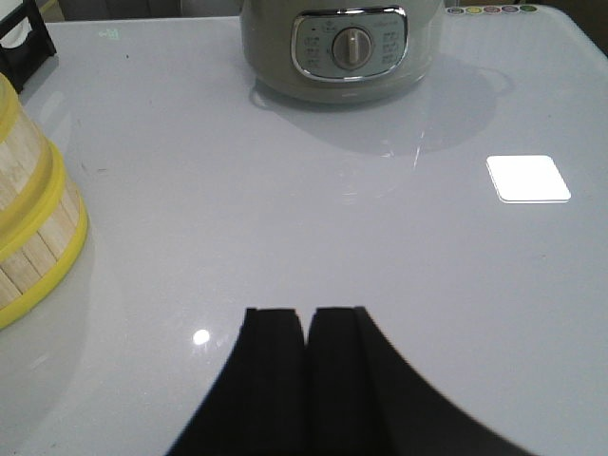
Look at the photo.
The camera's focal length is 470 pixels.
pixel (165, 406) further from lens than pixel (124, 202)
no
How far does the camera sit from pixel (378, 228)? Give it in centimetres. Tell me briefly.
Looks like 41.6 centimeters.
I'm trying to figure out if pixel (580, 280) or pixel (203, 410) is closer to the camera. Which? Answer in a sentence.
It's pixel (203, 410).
Estimate the true distance between pixel (165, 406) and pixel (540, 244). Give it in centimetres. Tell me briefly.
approx 31.9 centimeters
How far from the camera would you say pixel (521, 262) is? Give it in centimetres. Tell me briefly.
About 38.3 centimeters from the camera.
How far from the camera would you say pixel (540, 244) is? Give it in centimetres. Tell me briefly.
About 39.6 centimeters.
